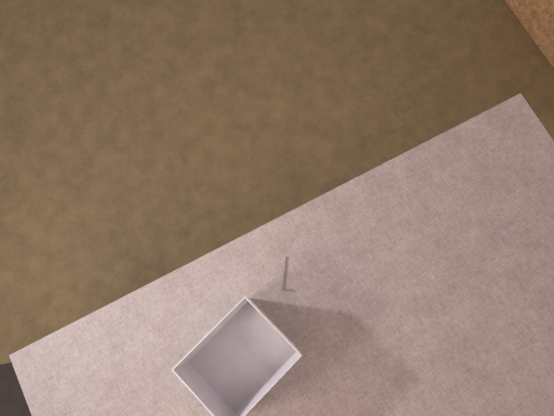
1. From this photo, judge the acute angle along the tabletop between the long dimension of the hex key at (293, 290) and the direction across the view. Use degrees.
83
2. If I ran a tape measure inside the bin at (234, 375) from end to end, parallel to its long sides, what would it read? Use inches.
6.9
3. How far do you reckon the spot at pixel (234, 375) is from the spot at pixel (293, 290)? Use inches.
8.2
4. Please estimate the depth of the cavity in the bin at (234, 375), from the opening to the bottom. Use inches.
5.3
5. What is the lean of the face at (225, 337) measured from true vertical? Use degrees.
90
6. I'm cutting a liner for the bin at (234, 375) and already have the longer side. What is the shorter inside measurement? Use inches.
5.5
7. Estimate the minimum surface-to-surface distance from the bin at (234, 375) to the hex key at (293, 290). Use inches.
2.3
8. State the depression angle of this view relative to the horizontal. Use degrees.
77
